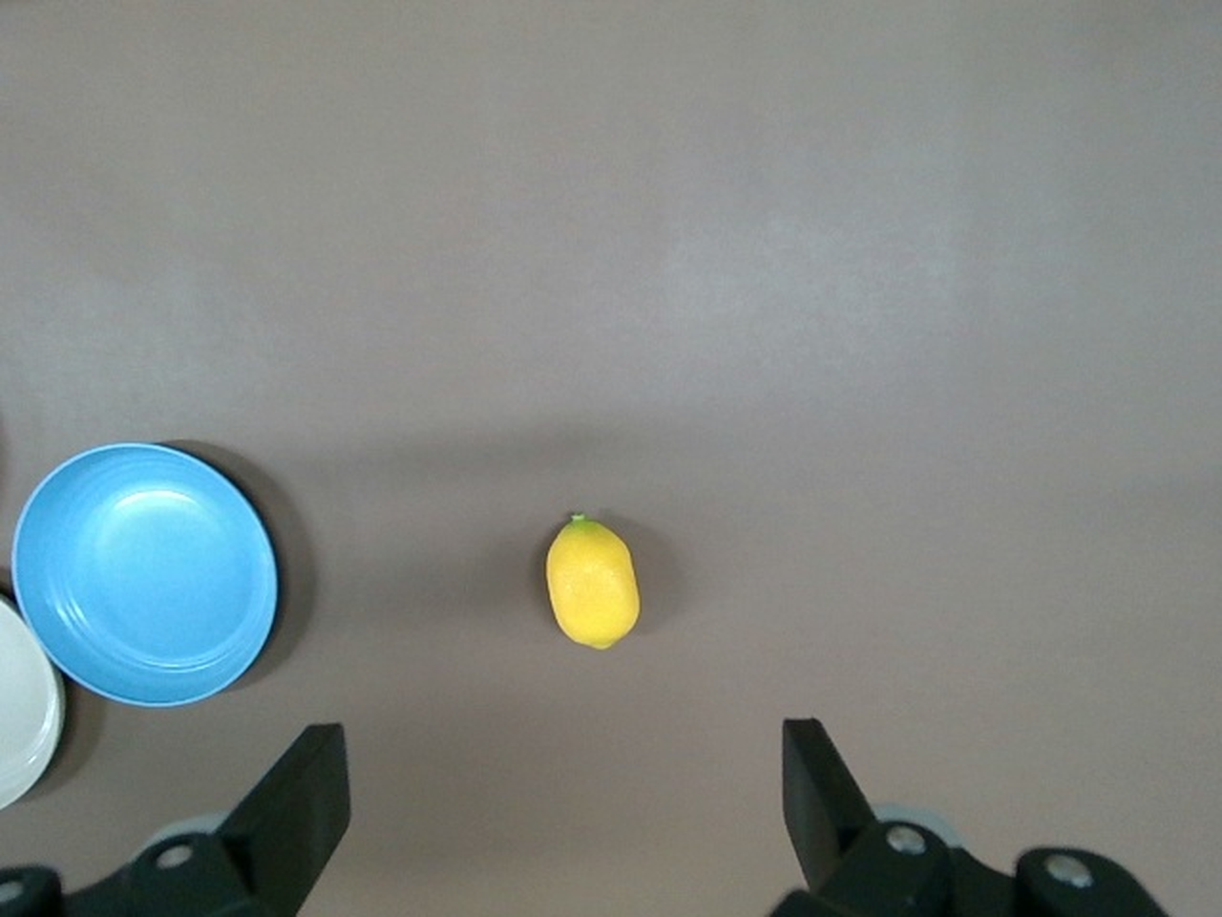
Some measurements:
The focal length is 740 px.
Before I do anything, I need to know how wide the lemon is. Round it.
6 centimetres
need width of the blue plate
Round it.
20 centimetres
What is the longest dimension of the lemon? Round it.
9 centimetres
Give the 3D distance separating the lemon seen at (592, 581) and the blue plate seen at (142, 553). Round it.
35 centimetres
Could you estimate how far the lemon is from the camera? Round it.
49 centimetres
